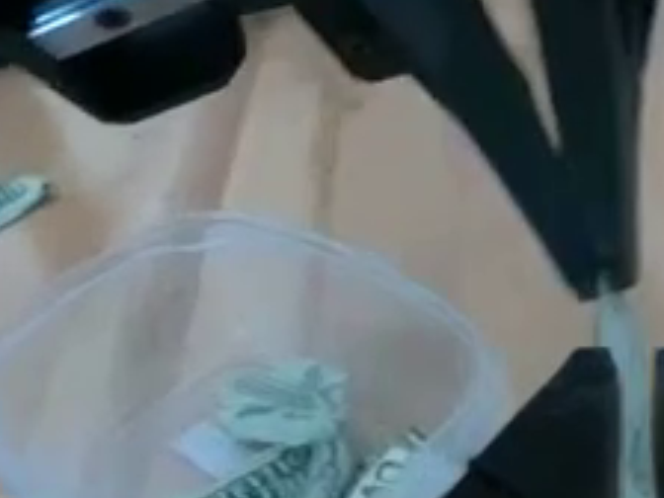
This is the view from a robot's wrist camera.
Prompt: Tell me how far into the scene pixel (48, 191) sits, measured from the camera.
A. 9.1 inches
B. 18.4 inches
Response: B.

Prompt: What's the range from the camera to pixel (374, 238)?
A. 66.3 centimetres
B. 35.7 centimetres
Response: B.

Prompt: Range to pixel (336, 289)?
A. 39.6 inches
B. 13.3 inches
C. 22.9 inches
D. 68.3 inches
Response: B.

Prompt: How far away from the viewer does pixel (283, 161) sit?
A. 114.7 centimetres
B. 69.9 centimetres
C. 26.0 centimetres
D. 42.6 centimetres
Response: D.

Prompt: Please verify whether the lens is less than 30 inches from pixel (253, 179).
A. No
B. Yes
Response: B.

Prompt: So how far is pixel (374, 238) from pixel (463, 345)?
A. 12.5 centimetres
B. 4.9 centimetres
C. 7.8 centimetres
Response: C.

